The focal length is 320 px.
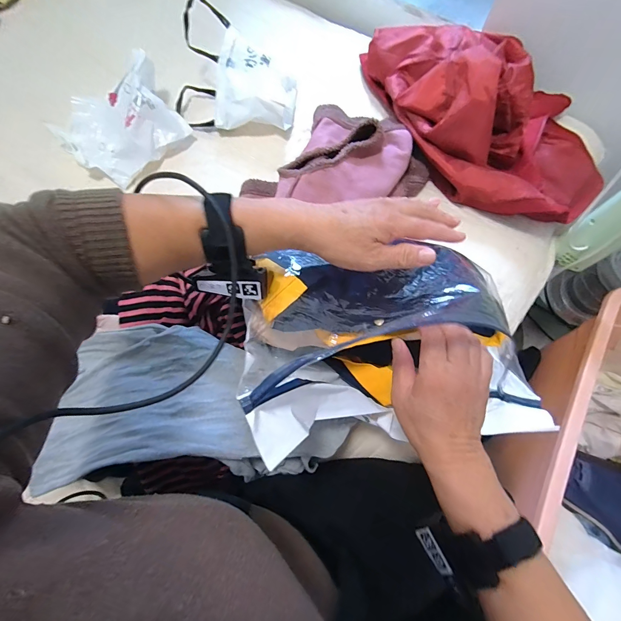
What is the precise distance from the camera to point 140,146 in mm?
705

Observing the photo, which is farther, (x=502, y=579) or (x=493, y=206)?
(x=493, y=206)

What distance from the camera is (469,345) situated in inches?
12.05

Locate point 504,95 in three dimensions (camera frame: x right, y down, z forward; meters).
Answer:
(0.354, -0.392, 0.579)

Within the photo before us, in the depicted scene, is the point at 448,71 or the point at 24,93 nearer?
the point at 448,71

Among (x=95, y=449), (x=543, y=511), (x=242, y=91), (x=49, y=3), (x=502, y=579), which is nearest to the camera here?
(x=502, y=579)

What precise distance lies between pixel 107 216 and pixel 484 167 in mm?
663

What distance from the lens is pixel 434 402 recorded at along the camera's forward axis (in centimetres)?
29.5

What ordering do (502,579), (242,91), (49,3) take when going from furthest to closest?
1. (49,3)
2. (242,91)
3. (502,579)

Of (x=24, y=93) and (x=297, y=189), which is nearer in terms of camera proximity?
(x=297, y=189)

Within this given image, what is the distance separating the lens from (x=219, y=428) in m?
0.39

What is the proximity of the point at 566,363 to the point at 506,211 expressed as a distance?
0.44 metres

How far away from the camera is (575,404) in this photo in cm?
64.2

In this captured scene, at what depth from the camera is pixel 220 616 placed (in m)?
0.18

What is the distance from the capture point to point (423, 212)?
0.32 m

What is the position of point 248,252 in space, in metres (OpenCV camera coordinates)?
(-0.055, -0.052, 0.282)

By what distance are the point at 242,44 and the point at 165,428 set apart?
2.780 ft

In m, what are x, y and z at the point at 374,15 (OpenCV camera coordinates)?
(0.195, -0.904, 0.973)

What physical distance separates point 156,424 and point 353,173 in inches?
20.76

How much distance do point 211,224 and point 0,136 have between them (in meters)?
1.35

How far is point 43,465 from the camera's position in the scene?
0.38 metres

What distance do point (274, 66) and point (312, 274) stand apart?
2.342 ft

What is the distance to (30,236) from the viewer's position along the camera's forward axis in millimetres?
217
